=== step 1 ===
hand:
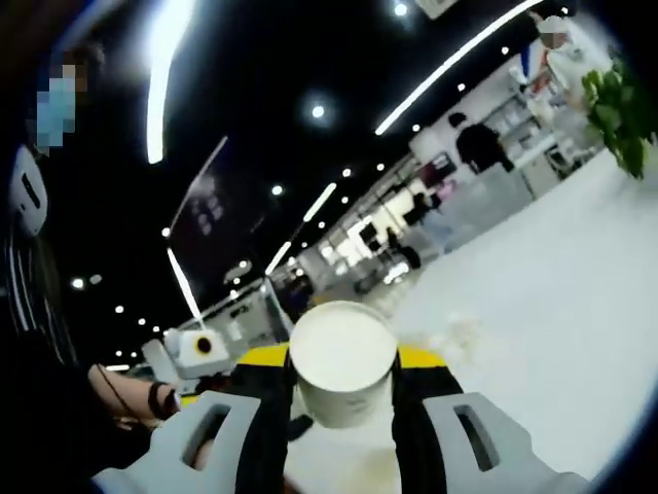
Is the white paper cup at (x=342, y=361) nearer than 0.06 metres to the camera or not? no
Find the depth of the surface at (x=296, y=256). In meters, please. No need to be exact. 5.5 metres or so.
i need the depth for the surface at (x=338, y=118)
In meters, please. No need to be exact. It's roughly 3.0 metres from the lens.
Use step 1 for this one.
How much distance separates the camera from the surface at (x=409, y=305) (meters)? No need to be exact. Its depth is about 0.9 metres.
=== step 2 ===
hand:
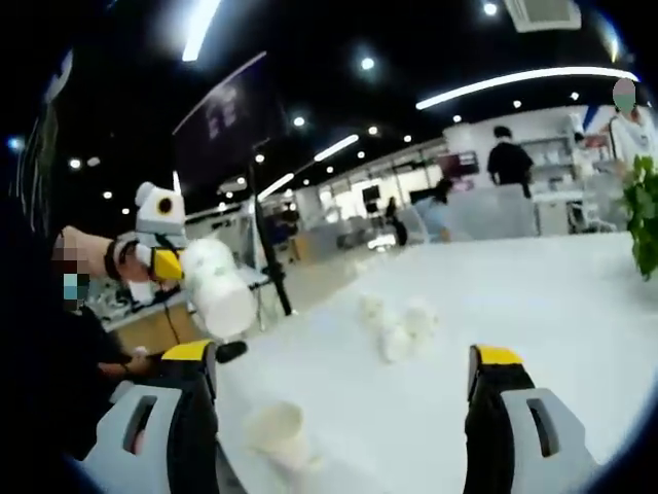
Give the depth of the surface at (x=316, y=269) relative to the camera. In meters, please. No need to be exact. The depth is 4.5 metres.
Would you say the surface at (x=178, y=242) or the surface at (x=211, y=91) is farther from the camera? It's the surface at (x=211, y=91).
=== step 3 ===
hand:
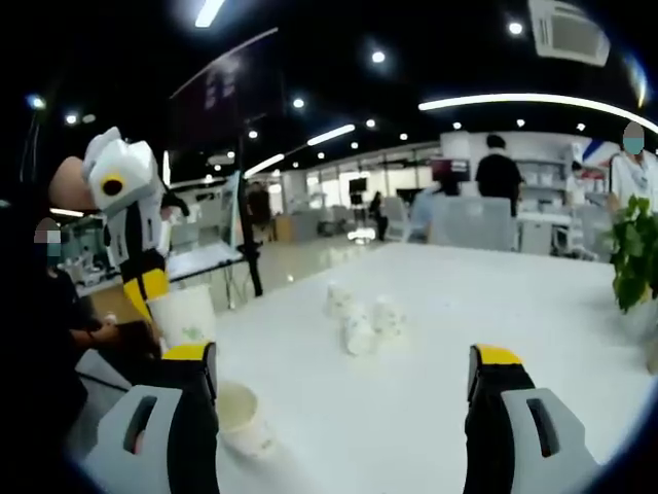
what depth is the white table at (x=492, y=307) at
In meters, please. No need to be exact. It's 0.4 metres away.
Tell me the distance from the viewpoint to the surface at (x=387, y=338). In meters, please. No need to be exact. The surface at (x=387, y=338) sits about 0.4 metres away.
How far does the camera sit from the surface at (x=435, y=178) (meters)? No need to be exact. About 2.6 metres from the camera.
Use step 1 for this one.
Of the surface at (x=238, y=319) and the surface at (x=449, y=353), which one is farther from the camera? The surface at (x=238, y=319).
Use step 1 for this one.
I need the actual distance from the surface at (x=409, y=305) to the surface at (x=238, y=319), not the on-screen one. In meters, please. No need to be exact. Straight line: 5.4 metres.
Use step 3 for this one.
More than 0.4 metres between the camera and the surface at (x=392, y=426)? no
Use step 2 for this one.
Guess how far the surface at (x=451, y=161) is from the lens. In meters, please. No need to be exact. 2.5 metres, roughly.
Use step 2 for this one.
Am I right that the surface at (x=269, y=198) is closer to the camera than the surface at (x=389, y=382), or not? no
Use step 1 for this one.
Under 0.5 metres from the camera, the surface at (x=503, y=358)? yes
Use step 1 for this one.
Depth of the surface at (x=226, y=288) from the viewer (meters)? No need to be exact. Estimated at 5.3 metres.
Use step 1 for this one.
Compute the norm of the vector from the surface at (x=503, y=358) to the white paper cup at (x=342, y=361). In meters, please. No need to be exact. I get 0.4 metres.
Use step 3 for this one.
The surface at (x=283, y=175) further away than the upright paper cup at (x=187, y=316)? yes
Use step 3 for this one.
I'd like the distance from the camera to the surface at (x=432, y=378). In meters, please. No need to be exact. 0.3 metres, roughly.
